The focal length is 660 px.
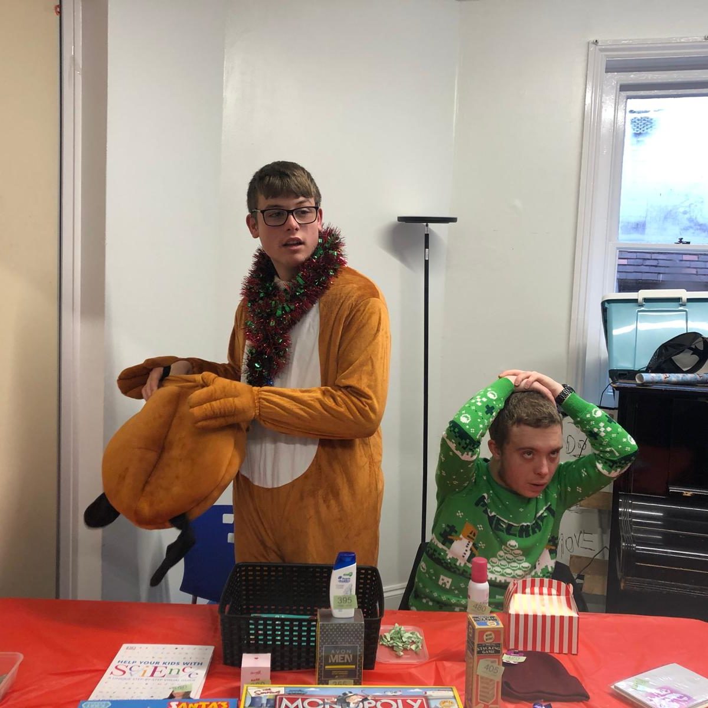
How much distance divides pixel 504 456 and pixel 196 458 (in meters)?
0.78

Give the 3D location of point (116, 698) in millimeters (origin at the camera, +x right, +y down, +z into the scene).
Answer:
(-395, 574, 1096)

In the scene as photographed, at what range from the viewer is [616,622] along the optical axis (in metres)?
1.42

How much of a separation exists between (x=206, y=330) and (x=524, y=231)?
1386 millimetres

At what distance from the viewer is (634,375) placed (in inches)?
93.7

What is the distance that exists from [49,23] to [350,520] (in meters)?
1.74

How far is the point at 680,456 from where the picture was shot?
2.11m

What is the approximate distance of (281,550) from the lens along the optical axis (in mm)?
1607

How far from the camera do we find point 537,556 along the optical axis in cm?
166

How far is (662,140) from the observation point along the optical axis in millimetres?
2832

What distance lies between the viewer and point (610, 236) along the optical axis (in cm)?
285

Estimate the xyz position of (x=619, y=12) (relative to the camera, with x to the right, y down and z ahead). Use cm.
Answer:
(107, -139, 267)

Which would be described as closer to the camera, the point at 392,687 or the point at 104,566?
the point at 392,687

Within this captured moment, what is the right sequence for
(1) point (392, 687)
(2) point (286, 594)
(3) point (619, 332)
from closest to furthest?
1. (1) point (392, 687)
2. (2) point (286, 594)
3. (3) point (619, 332)

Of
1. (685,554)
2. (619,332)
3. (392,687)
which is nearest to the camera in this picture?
(392,687)

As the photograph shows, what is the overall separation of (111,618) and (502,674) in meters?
0.81

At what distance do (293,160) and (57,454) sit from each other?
4.69 ft

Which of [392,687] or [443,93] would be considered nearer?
[392,687]

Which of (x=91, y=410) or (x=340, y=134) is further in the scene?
(x=340, y=134)

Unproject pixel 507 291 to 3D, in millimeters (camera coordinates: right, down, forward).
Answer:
(660, -270, 2826)

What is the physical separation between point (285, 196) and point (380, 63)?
1.48 metres

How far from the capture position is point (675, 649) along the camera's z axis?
1318mm

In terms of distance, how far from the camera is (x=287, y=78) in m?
2.66
